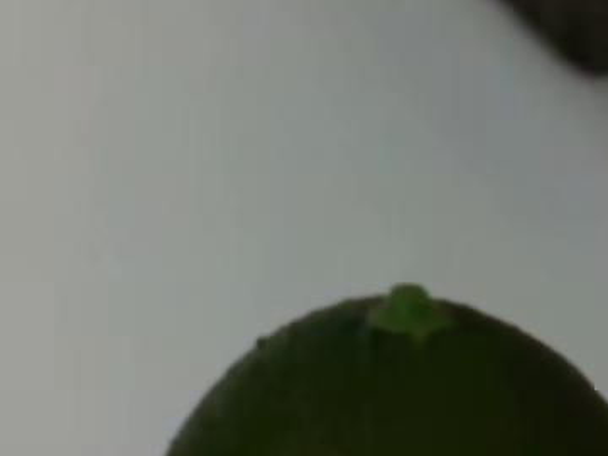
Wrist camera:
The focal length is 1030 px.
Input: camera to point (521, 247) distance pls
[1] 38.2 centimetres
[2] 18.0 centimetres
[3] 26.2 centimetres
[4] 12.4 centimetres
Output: [1] 38.2 centimetres
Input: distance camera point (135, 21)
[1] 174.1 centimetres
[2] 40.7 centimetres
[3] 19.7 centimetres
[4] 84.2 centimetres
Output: [2] 40.7 centimetres
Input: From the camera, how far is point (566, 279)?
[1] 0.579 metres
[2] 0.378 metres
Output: [2] 0.378 metres
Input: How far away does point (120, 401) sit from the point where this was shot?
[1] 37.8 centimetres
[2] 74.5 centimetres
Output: [1] 37.8 centimetres
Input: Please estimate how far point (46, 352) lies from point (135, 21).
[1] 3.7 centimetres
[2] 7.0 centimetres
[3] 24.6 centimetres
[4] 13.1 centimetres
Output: [4] 13.1 centimetres
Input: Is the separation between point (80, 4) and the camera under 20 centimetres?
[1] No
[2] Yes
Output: [1] No
